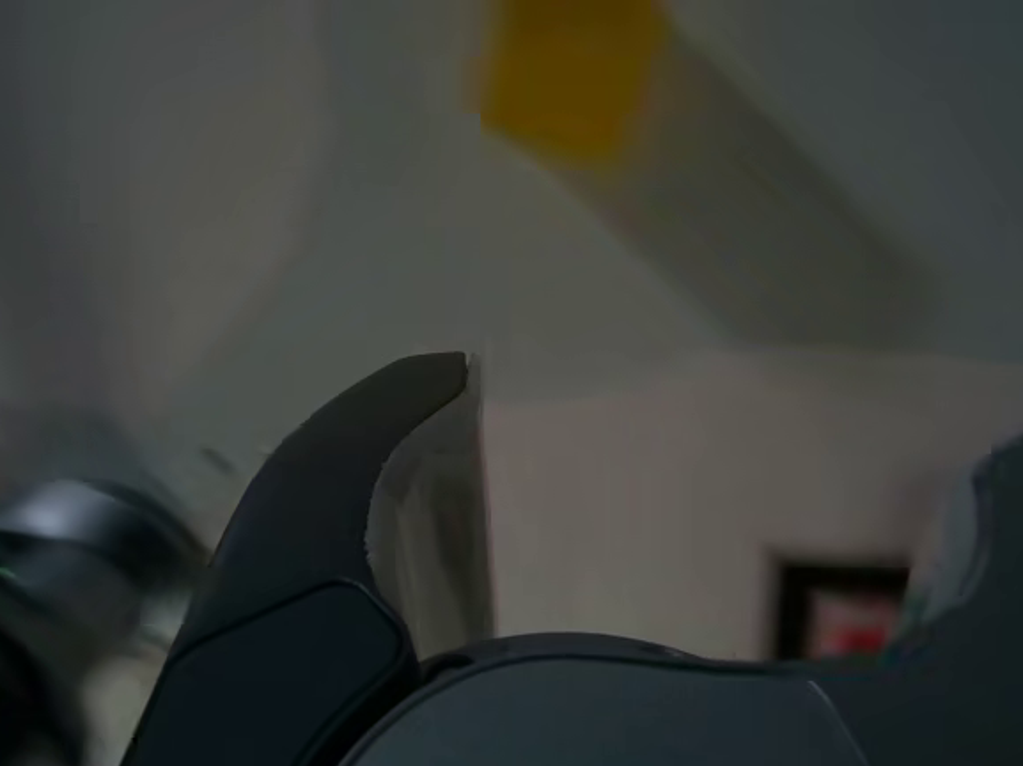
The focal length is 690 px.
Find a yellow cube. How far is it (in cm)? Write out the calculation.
Pixel: (566, 73)
Edge pixels: (479, 83), (649, 83)
Size in the image = 649 - 479 = 170 px
Actual size: about 5.3 cm
Depth = focal length * actual size / size in the image = 690 * 5.3 / 170 = 21.5 cm
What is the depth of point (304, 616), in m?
0.071
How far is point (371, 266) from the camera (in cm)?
25.6
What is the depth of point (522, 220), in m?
0.235
